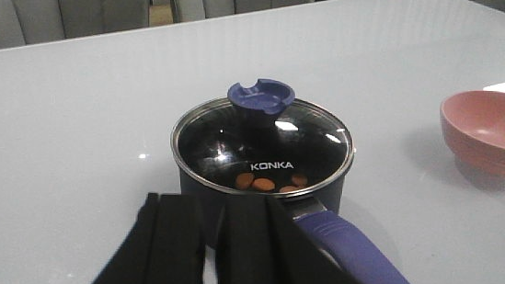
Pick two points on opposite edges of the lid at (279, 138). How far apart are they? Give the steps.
Real size ≈ 16.8 cm
Edge pixels: (172, 138), (350, 138)
Apparent size = 350 − 172 = 178 px
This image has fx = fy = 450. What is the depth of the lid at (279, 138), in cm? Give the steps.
Depth = focal length × real size / apparent size = 450 × 16.8 / 178 = 42.5 cm
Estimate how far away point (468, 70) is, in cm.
73.7
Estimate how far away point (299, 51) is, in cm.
81.9
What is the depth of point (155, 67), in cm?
78.0
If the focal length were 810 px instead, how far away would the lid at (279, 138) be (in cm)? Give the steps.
Depth = focal length × real size / apparent size = 810 × 16.8 / 178 = 76.4 cm
